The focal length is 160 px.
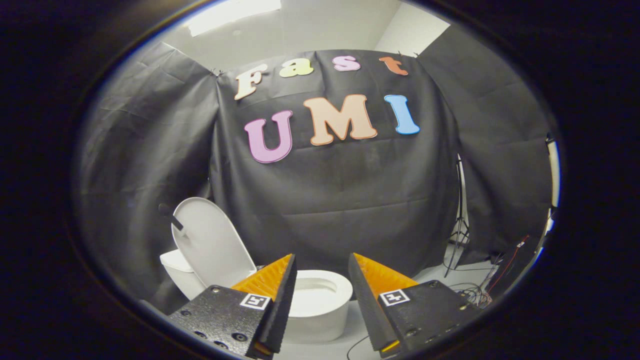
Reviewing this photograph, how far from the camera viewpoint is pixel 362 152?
79.8 cm

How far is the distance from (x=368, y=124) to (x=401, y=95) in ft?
1.380

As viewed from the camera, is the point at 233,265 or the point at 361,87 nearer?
the point at 233,265

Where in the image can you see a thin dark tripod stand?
(459, 235)

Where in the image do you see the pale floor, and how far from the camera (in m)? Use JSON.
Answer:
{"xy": [435, 274], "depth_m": 0.768}

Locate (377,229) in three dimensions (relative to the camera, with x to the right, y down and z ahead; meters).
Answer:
(0.272, 0.269, 0.763)

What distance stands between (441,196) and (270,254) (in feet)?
3.520

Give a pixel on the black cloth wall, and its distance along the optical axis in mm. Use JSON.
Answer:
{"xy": [350, 200], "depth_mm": 781}

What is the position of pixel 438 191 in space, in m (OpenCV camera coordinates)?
(0.671, 0.057, 0.777)

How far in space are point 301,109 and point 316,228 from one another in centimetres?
74.4

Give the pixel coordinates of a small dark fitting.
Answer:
(170, 216)

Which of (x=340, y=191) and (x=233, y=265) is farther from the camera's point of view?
(x=340, y=191)

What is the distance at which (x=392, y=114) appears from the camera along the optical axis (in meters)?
0.819

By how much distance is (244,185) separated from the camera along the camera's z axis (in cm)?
82.0

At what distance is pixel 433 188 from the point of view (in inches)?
30.39

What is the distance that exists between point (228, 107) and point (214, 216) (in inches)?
31.52

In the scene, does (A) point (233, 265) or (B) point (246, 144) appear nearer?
(A) point (233, 265)

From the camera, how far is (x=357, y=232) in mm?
766

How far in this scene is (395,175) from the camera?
78.1 cm

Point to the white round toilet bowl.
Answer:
[317, 300]

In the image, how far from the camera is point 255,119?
0.821 meters

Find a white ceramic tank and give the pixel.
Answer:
(176, 274)

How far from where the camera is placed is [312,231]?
2.552 ft
